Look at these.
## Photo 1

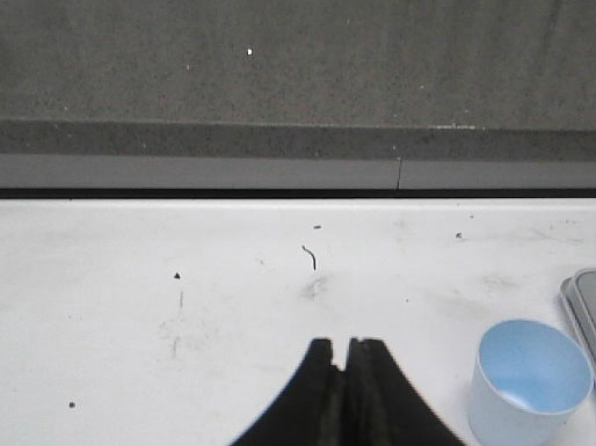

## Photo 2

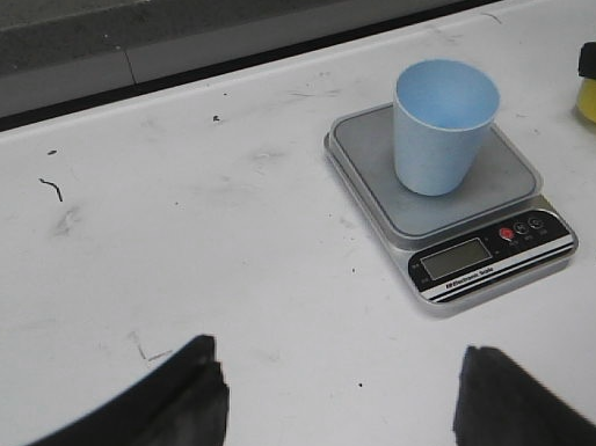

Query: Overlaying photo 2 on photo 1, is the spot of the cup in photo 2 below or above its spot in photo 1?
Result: above
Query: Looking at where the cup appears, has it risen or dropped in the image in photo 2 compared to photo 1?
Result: risen
